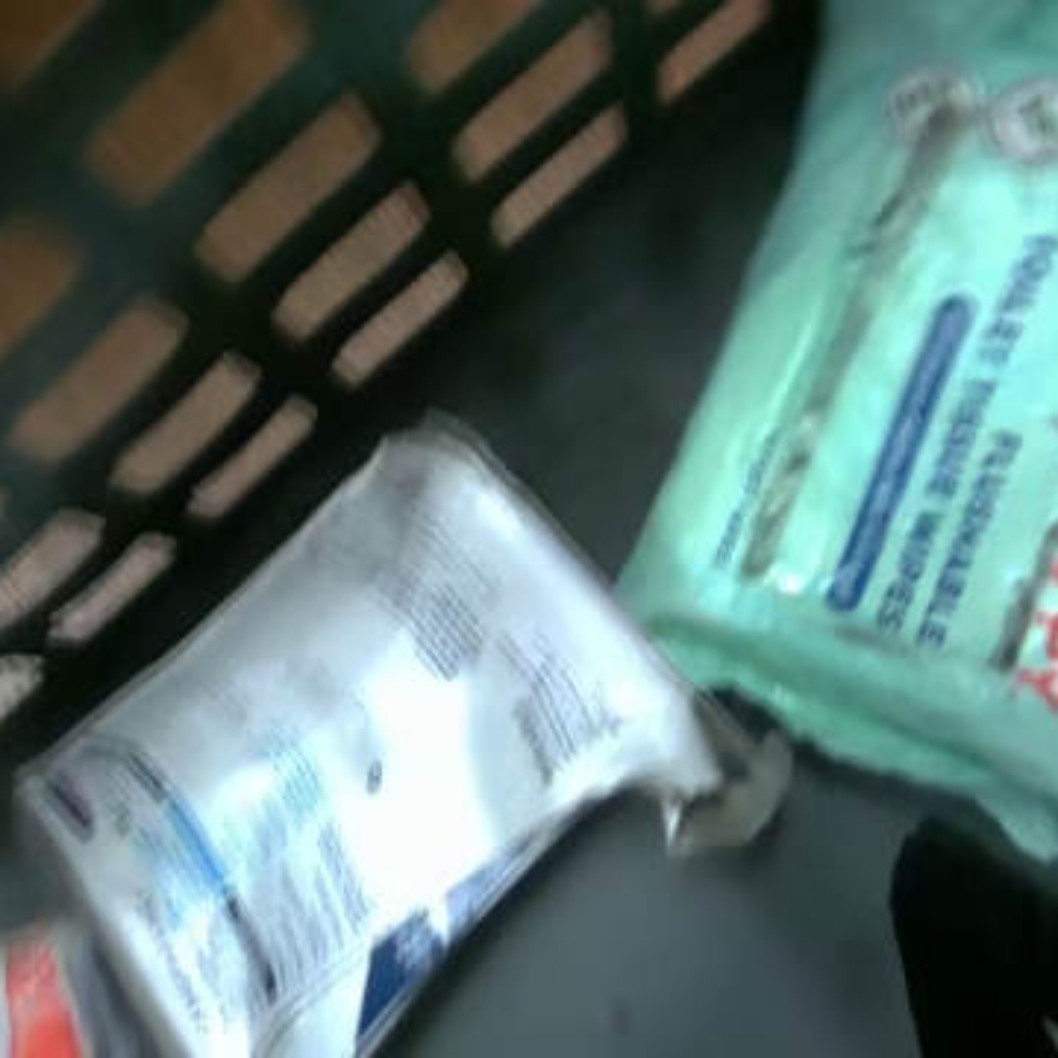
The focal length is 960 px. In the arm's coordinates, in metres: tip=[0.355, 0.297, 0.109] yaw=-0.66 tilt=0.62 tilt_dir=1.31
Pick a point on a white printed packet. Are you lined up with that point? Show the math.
White printed packet: pixel (386, 739)
Going straight down, the gripper lands at: (499, 789)
Error right in the picture ≈ -0.017 m
Error up in the picture ≈ 0.007 m
Picture right, in the arm's axes = (cos(yaw), sin(yaw)) = (cos(-0.66), sin(-0.66)) = (0.790, -0.613)
Picture up, in the arm's axes = (-sin(yaw), cos(yaw)) = (0.613, 0.790)
Move = error right · picture right + error up · picture up = -0.017 · (0.790, -0.613) + 0.007 · (0.613, 0.790) = (-0.009, 0.016) m
Goal = tip + move = (0.355, 0.297) + (-0.009, 0.016) = (0.346, 0.313) m
Length of the move = √((-0.009)² + 0.016²) = 0.018 m
Lined up (within 0.02 m)? 0.018 < 0.02, so yes
